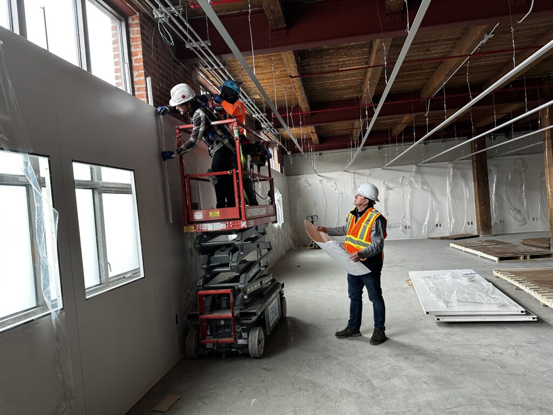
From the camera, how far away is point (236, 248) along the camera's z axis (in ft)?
14.0

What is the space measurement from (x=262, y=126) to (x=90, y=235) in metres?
6.98

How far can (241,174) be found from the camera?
3.97 m

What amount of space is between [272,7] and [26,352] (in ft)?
14.0

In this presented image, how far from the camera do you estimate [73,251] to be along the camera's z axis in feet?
8.70

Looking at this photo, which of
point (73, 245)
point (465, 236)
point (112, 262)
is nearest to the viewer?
point (73, 245)

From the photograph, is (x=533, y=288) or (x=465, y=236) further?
(x=465, y=236)

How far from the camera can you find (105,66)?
4.15 metres

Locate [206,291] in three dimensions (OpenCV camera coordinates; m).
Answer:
(-0.74, 0.89, 3.99)

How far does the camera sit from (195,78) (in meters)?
5.86

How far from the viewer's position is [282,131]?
11.3 metres

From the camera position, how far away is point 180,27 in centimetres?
383

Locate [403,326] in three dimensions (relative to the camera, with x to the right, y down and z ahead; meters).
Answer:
(1.60, 1.50, 4.74)

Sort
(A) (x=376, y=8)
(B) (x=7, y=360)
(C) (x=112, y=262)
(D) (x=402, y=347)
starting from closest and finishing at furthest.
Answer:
1. (B) (x=7, y=360)
2. (C) (x=112, y=262)
3. (D) (x=402, y=347)
4. (A) (x=376, y=8)

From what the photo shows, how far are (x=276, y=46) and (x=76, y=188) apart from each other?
328cm

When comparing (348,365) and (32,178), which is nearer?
(32,178)

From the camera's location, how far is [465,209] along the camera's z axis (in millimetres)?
14344

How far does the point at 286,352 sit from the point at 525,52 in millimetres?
6807

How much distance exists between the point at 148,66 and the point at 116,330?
10.1ft

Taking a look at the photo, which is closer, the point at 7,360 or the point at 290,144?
the point at 7,360

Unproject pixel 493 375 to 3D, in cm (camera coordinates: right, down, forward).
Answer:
(190, 147, 328)

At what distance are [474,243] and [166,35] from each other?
31.2 ft

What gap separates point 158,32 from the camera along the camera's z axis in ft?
15.8
